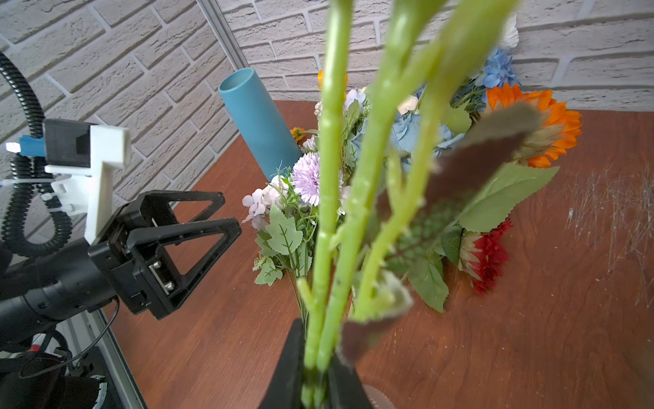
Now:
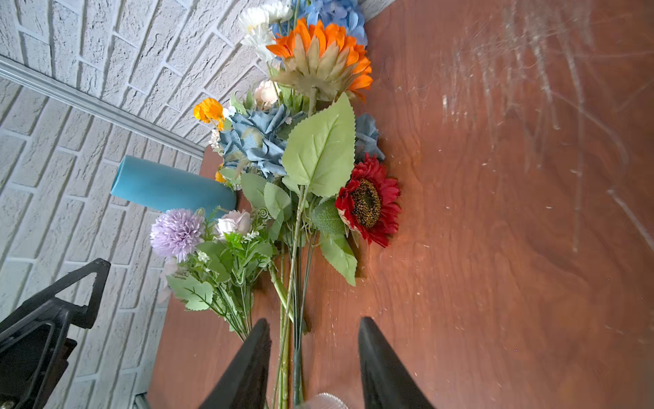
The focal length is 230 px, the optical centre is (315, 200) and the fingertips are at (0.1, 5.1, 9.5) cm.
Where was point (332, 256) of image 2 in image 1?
[413, 275]
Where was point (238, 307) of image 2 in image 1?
[307, 270]
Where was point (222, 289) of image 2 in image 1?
[306, 247]
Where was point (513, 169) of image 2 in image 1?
[624, 297]
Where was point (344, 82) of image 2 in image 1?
[533, 153]
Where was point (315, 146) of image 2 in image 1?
[490, 187]
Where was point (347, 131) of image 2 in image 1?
[523, 192]
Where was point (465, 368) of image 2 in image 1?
out of view
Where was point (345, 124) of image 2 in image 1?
[529, 186]
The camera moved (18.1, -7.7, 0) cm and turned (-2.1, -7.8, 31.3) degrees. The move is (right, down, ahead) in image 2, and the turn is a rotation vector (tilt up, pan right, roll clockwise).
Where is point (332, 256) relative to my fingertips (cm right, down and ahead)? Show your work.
Match in image 1: (413, 275)
Lens distortion: small
With the camera's turn undone = (413, 275) rotated by (2.1, 7.8, -31.3) degrees = (475, 197)
Disparity in x = 475 - 332 = 143 px
Pixels from centre = 475 - 315 = 160 px
Depth = (focal length × move right - pixels from centre × move ahead) / disparity = (230 × 18.1 - 160 × 0) / 143 = (4163 - 0) / 143 = 4163 / 143 = 29.1 cm
Right of the camera ≈ 2.2 cm
Down from the camera ≈ 6.6 cm
From the fingertips = (right, down, depth) - fingertips = (2.2, 6.6, 29.1) - (0.1, 5.1, 9.5) = (2.1, 1.5, 19.6) cm
Between the fingers? no
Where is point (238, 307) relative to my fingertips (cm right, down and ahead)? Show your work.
Match in image 1: (307, 270)
Lens distortion: small
With the camera's turn undone = (307, 270) rotated by (2.1, 7.8, -31.3) degrees = (372, 248)
Disparity in x = 372 - 238 = 134 px
Pixels from centre = 372 - 315 = 57 px
Depth = (focal length × move right - pixels from centre × move ahead) / disparity = (230 × 18.1 - 57 × 0) / 134 = (4163 - 0) / 134 = 4163 / 134 = 31.1 cm
Right of the camera ≈ -10.4 cm
Down from the camera ≈ 13.4 cm
From the fingertips = (right, down, depth) - fingertips = (-10.4, 13.4, 31.1) - (0.1, 5.1, 9.5) = (-10.5, 8.3, 21.6) cm
Between the fingers? no
